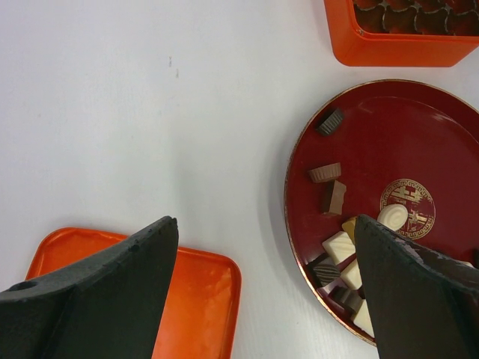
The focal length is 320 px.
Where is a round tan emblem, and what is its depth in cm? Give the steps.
Position in the image: (406, 192)
Edges: (391, 182), (427, 232)
Apparent size = sqrt((427 - 391)^2 + (232 - 182)^2) = 62 px
Real size: about 6.9 cm
Distance from the camera = focal length * real size / apparent size = 320 * 6.9 / 62 = 35.6 cm
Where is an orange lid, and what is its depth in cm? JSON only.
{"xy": [197, 329], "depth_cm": 30.0}
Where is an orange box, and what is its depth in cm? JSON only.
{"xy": [362, 48], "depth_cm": 37.1}
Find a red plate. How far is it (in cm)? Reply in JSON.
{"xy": [426, 157], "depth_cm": 39.0}
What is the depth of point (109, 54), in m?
0.349
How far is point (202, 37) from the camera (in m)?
0.374
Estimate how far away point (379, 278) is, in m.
0.114
